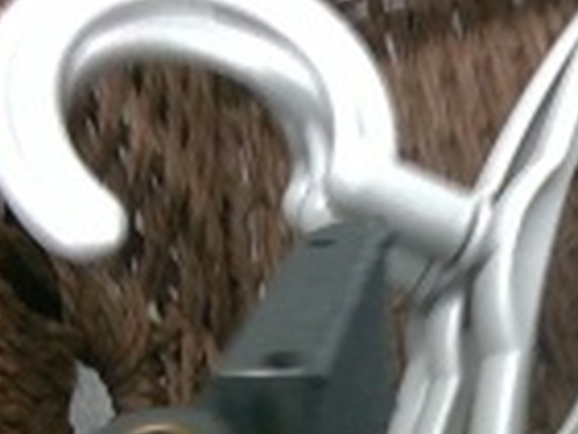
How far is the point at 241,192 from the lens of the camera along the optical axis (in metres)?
0.275

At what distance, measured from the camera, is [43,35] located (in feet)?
0.528

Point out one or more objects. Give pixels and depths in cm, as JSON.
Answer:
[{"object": "hook", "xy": [167, 39], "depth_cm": 16.8}]

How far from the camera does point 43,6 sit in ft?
0.533

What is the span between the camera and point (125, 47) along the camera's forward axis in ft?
0.552

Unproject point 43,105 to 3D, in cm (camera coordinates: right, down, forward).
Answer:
(-3.8, -1.8, 15.7)

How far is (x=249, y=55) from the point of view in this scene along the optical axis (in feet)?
0.550

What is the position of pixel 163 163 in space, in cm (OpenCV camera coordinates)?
(-2.8, -1.3, 22.8)

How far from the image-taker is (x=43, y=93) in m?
0.158

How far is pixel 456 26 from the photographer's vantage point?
0.290 metres

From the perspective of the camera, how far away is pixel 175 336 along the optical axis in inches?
8.35
